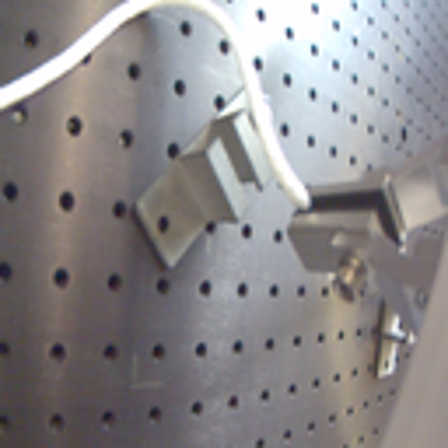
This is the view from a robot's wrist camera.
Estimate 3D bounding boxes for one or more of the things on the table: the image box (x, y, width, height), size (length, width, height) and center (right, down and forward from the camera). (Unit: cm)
1. metal bracket: [136, 94, 134, 172], [7.4, 2.9, 2.8], [-0.4, -1.8, 17.3] cm

